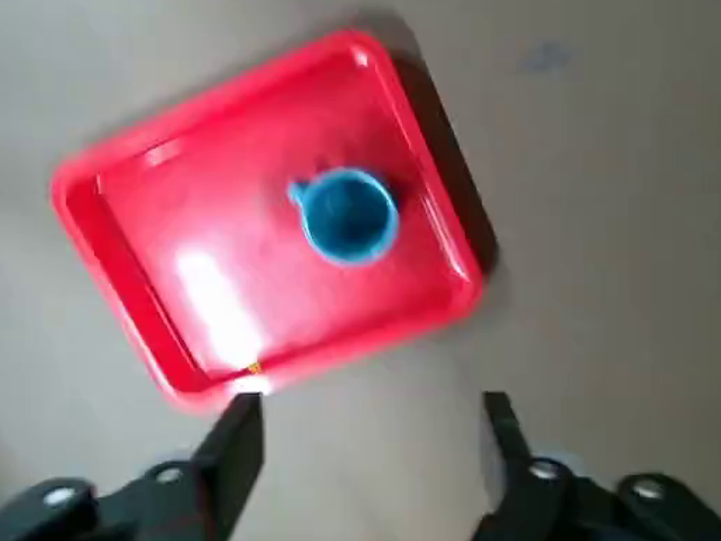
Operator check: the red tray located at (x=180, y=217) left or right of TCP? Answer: Left
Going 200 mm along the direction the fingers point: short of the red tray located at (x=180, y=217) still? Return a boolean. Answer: True
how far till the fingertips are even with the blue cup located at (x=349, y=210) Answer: Around 33.8 cm
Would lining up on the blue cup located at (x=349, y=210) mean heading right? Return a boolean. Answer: False
